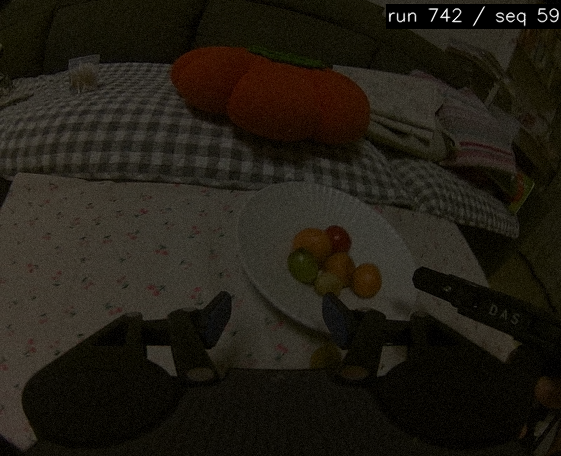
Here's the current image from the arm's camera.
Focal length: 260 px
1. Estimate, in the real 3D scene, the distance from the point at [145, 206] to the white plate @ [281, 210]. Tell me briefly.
~16.8 cm
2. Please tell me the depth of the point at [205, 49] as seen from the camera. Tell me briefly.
Depth: 34.7 cm.
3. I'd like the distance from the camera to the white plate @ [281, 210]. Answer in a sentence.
It's roughly 31.0 cm from the lens.
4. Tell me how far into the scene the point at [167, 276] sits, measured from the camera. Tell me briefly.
Roughly 23.7 cm from the viewpoint.
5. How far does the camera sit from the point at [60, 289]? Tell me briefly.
18.5 cm from the camera.
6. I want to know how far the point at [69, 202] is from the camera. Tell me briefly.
Around 25.7 cm.
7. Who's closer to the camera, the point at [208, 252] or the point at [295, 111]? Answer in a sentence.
It looks like the point at [208, 252] is nearer.
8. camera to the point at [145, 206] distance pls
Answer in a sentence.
It's about 29.3 cm away.
